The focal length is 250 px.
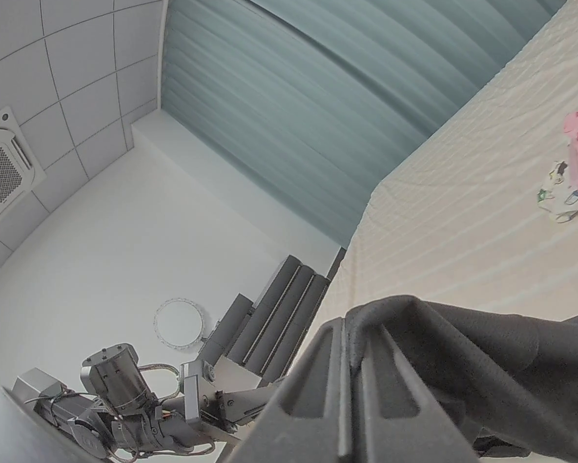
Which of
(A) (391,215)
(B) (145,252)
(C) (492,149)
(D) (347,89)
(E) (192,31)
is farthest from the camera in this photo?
(B) (145,252)

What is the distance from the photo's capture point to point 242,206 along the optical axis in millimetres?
2817

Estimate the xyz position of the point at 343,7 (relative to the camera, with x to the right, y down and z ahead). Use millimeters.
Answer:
(275, -1374, 1162)

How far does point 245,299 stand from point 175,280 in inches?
31.98

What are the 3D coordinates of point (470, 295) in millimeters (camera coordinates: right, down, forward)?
(351, 141, 419)

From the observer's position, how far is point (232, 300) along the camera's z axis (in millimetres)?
2758

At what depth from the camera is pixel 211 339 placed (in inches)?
88.49

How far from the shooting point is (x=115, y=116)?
94.17 inches

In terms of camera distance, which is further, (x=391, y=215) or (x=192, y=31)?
(x=192, y=31)

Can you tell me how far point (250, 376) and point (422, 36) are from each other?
10.011 feet

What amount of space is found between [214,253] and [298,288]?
100.9cm

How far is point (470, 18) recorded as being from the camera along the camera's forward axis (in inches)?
32.51

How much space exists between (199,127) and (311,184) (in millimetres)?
1488

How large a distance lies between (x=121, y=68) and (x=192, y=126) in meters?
1.030

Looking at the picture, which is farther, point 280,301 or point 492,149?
point 280,301

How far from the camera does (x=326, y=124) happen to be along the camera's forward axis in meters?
1.888

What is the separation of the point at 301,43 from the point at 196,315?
2633mm

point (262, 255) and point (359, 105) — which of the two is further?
point (262, 255)

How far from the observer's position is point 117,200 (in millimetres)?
2765

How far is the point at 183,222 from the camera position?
2.901 m

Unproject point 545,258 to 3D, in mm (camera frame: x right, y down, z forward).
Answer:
(413, 65, 286)

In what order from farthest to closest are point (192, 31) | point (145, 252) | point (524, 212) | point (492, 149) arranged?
point (145, 252) > point (192, 31) > point (492, 149) > point (524, 212)

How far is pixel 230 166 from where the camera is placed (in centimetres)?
292.9
